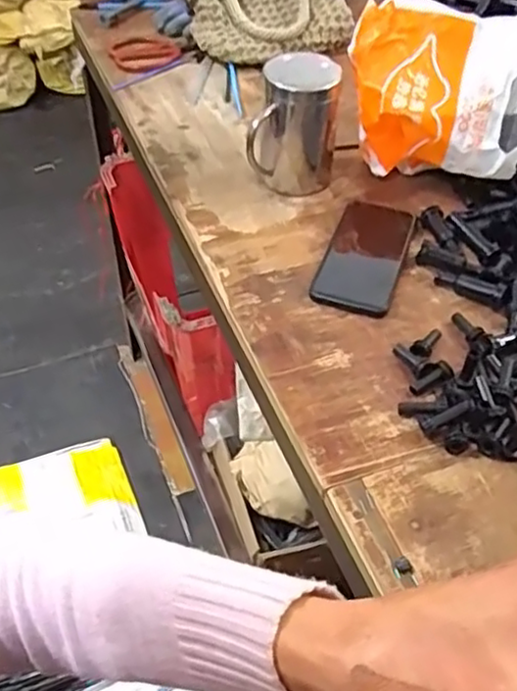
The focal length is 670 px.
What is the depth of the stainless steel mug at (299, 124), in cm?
70.2
